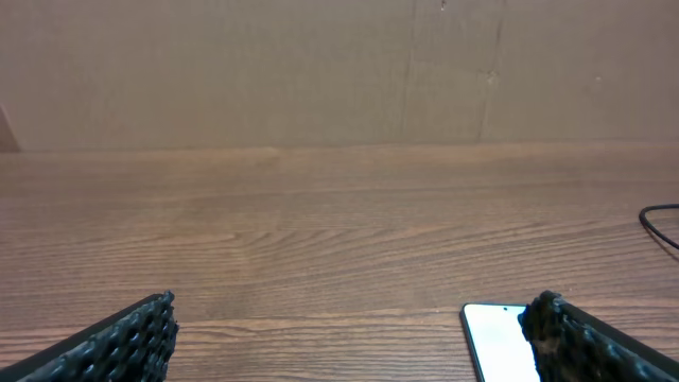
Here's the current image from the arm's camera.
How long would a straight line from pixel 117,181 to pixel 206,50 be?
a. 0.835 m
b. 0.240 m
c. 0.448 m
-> b
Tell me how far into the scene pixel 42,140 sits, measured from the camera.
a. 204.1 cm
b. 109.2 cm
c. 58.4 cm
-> c
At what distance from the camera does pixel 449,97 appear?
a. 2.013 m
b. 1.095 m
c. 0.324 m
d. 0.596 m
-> d
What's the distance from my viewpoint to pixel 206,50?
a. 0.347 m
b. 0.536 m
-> b
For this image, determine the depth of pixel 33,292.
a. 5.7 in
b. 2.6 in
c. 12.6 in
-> c
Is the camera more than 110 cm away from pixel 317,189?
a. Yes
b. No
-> b
